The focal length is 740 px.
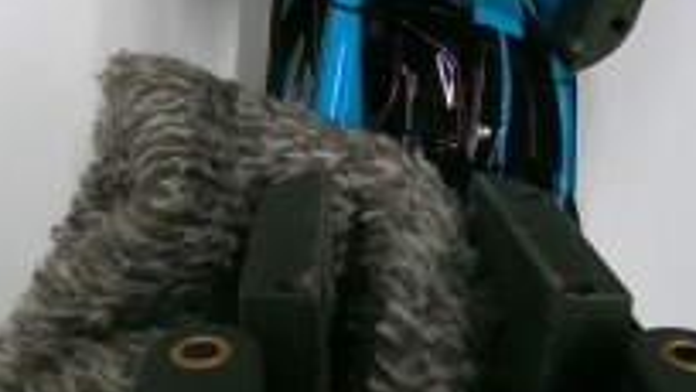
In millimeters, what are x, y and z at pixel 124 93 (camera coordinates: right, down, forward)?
(-29, -13, 95)

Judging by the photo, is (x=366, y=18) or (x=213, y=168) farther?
(x=366, y=18)

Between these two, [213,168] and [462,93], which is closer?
[213,168]

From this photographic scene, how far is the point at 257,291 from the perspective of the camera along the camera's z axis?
0.236 feet

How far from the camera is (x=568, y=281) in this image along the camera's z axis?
0.075m

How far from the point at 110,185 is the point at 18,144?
0.085 meters

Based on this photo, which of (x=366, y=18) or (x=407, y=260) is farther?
(x=366, y=18)

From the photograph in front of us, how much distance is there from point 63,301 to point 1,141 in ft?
0.298

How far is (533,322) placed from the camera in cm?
7.8

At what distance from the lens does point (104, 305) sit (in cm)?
9.0

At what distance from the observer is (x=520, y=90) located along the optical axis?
0.484 ft

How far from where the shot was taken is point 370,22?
0.141 metres

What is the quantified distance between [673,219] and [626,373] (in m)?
0.126

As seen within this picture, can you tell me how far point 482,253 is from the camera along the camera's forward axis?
0.093 metres

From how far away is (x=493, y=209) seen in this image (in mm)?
92

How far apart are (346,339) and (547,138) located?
7.8 centimetres

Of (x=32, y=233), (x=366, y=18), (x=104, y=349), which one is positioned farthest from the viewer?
(x=32, y=233)

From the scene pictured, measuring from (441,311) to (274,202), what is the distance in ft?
0.078

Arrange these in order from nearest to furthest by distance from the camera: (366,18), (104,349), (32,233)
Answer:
(104,349) → (366,18) → (32,233)

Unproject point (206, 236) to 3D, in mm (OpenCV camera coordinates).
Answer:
(-17, 5, 91)

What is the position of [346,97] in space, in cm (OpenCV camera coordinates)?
(0.0, -1.8, 13.7)

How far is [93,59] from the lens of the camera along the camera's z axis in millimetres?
173
